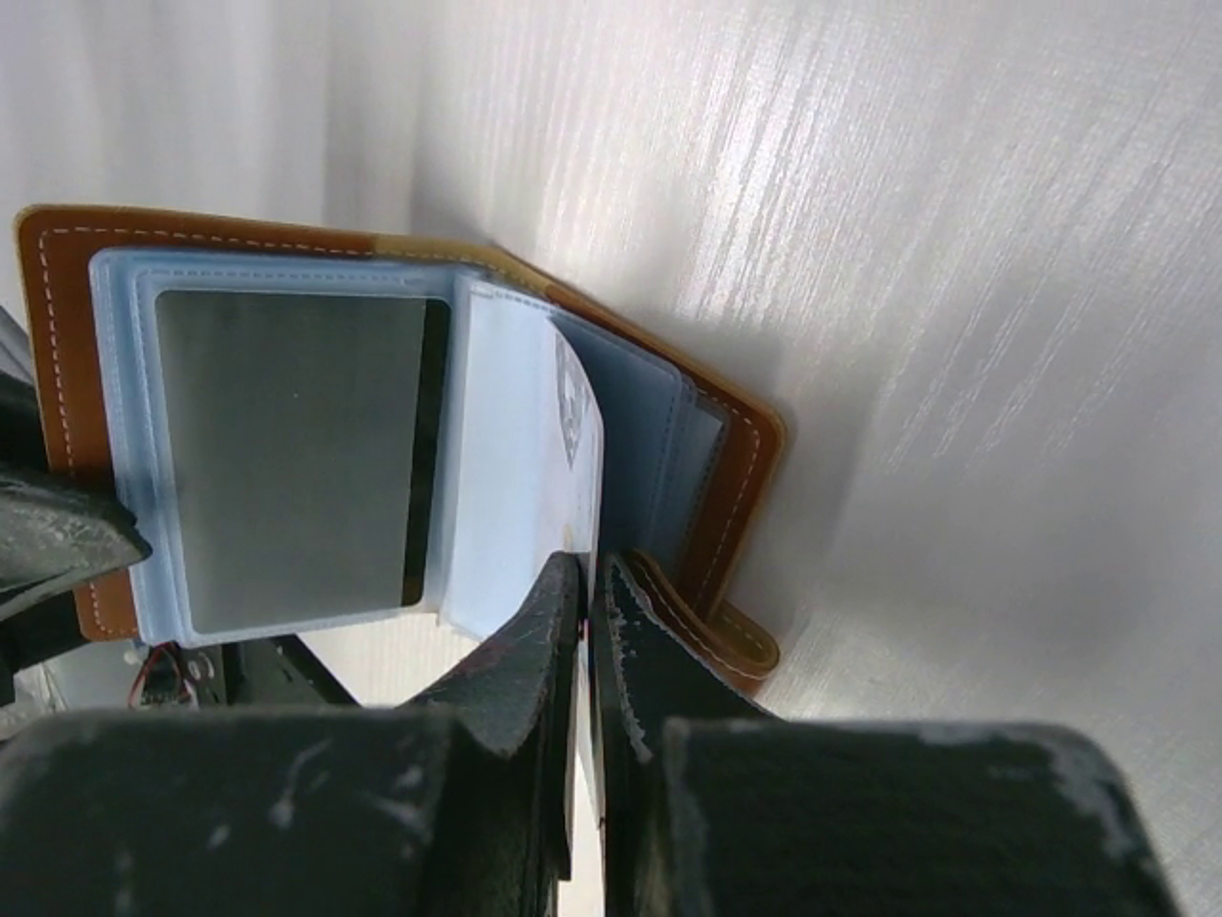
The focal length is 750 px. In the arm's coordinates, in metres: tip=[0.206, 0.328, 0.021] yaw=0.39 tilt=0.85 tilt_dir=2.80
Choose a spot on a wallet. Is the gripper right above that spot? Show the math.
Wallet: at (184, 329)
Going straight down, the gripper lands at: (632, 544)
Offset right in the image ≈ -0.060 m
Offset up in the image ≈ 0.046 m
Image right, in the arm's axes = (cos(yaw), sin(yaw)) = (cos(0.39), sin(0.39)) = (0.925, 0.380)
Image up, in the arm's axes = (-sin(yaw), cos(yaw)) = (-0.380, 0.925)
Move = offset right × image right + offset up × image up = -0.060 × (0.925, 0.380) + 0.046 × (-0.380, 0.925) = (-0.073, 0.020) m
New position = tip + move = (0.206, 0.328) + (-0.073, 0.020) = (0.133, 0.348) m
Length of the move = √((-0.073)² + 0.020²) = 0.076 m
Lined up (within 0.02 m)? 0.076 ≥ 0.02, so no
